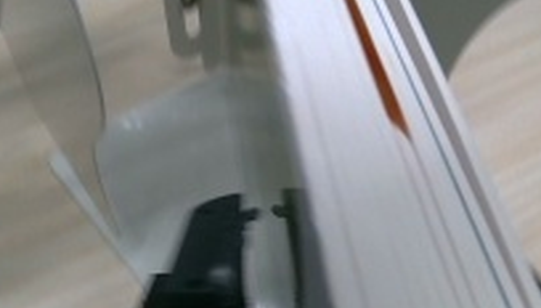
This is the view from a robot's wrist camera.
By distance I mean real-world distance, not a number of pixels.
The spot at (539, 33) and the spot at (62, 266) sit about 24.3 cm from each other.
The straight-line distance between the spot at (88, 25) and the spot at (112, 304) is 15.3 cm.
From the lens, the spot at (102, 229) is about 19.9 cm away.
